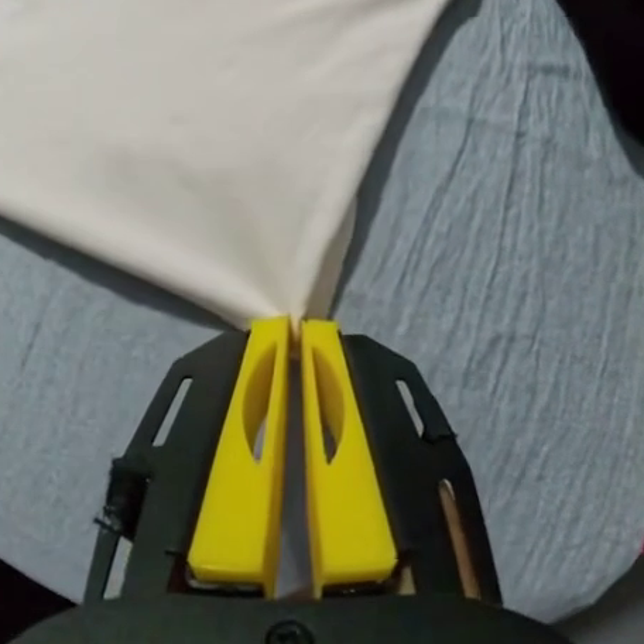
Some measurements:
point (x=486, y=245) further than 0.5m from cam no
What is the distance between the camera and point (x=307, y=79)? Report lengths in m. 0.221
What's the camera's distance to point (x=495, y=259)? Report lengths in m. 0.199
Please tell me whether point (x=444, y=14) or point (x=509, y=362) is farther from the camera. point (x=444, y=14)
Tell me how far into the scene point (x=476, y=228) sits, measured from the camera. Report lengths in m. 0.203
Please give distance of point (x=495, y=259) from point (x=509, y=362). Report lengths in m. 0.055
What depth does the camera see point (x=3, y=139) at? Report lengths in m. 0.240
